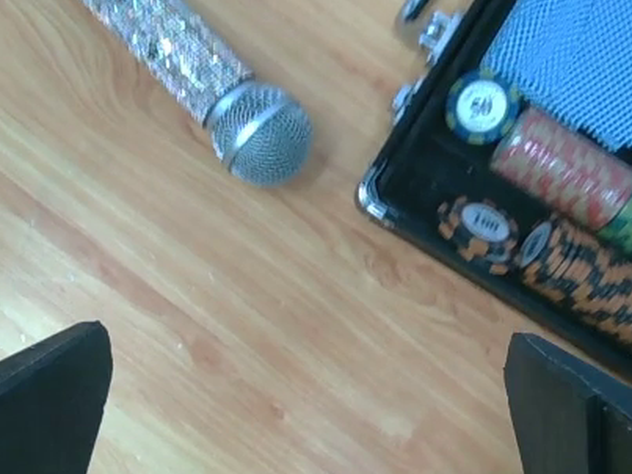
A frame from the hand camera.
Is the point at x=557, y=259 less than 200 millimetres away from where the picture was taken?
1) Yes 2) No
2)
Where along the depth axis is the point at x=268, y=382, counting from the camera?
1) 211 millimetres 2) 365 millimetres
2)
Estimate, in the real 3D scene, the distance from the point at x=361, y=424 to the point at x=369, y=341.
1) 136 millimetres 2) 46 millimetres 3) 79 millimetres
2)
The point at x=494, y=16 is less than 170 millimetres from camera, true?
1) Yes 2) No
2)
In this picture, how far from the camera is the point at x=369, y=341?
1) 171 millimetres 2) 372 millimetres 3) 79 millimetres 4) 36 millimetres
2)
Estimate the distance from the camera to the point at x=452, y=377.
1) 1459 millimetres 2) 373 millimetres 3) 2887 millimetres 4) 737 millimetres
2)
